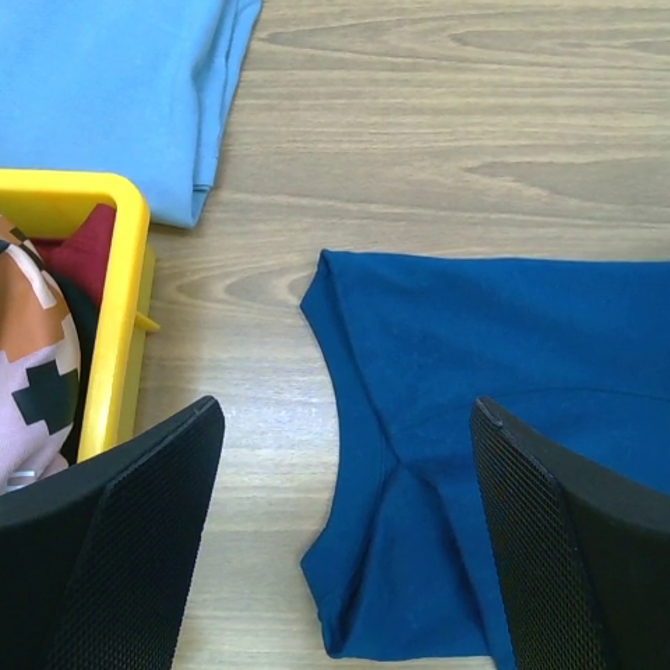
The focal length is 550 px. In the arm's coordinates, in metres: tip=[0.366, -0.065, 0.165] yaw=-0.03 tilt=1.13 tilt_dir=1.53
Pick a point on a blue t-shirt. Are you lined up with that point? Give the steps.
Blue t-shirt: at (665, 370)
Going straight down, the gripper lands at: (347, 446)
Error right in the picture ≈ 0.173 m
Error up in the picture ≈ 0.040 m
Picture right, in the arm's axes = (cos(yaw), sin(yaw)) = (cos(-0.03), sin(-0.03)) = (1.000, -0.030)
Picture up, in the arm's axes = (-sin(yaw), cos(yaw)) = (0.030, 1.000)
Move = error right · picture right + error up · picture up = 0.173 · (1.000, -0.030) + 0.040 · (0.030, 1.000) = (0.174, 0.035) m
Target = tip + move = (0.366, -0.065) + (0.174, 0.035) = (0.540, -0.030) m
Distance to move = √(0.174² + 0.035²) = 0.177 m
Lined up (within 0.02 m)? 0.177 ≥ 0.02, so no
